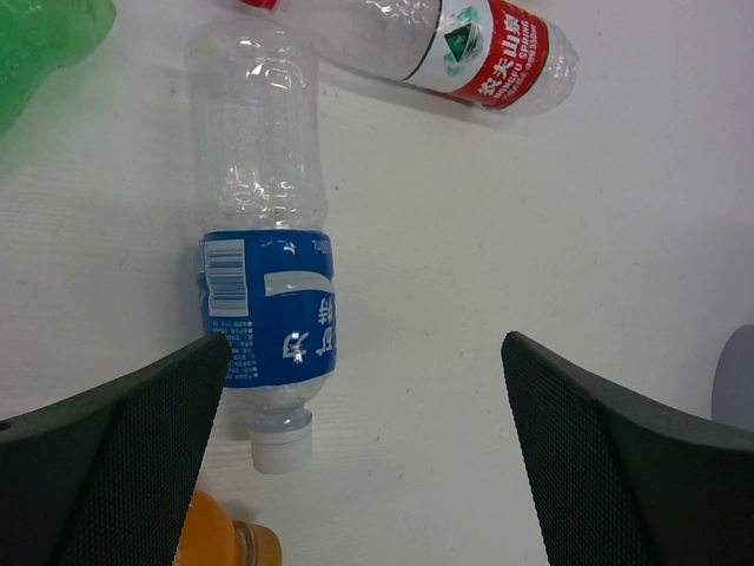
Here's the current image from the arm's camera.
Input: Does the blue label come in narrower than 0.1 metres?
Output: yep
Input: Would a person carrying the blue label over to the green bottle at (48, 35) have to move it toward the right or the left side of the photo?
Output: left
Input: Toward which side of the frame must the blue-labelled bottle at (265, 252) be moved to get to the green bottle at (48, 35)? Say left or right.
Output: left
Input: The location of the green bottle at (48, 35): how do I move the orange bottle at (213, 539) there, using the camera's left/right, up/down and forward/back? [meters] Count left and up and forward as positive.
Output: (+0.058, +0.206, -0.017)
